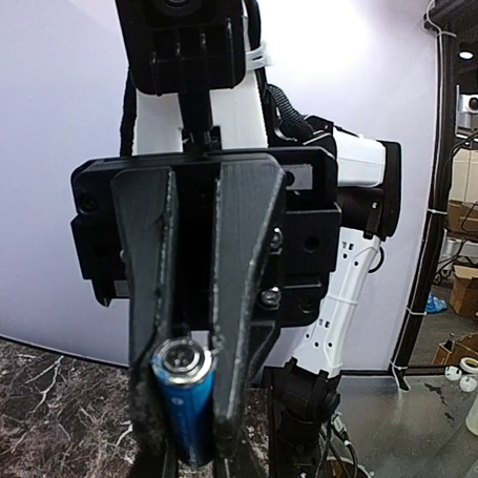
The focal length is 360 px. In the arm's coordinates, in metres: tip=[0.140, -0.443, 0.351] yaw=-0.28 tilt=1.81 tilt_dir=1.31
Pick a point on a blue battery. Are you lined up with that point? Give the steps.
Blue battery: at (181, 362)
Spot straight below the gripper: (196, 418)
Offset right in the image: about -0.005 m
Offset up in the image: about -0.027 m (as if seen from straight overhead; perspective puts the point's pixel above the landing spot)
Image right, in the arm's axes = (cos(yaw), sin(yaw)) = (cos(-0.28), sin(-0.28)) = (0.961, -0.276)
Image up, in the arm's axes = (-sin(yaw), cos(yaw)) = (0.276, 0.961)
Move = offset right * image right + offset up * image up = -0.005 * (0.961, -0.276) + (-0.027) * (0.276, 0.961) = (-0.012, -0.025) m
New position = tip + move = (0.140, -0.443) + (-0.012, -0.025) = (0.128, -0.468) m
Distance to move = sqrt((-0.012)^2 + (-0.025)^2) = 0.028 m
Lined up (within 0.02 m)? 0.028 >= 0.02, so no
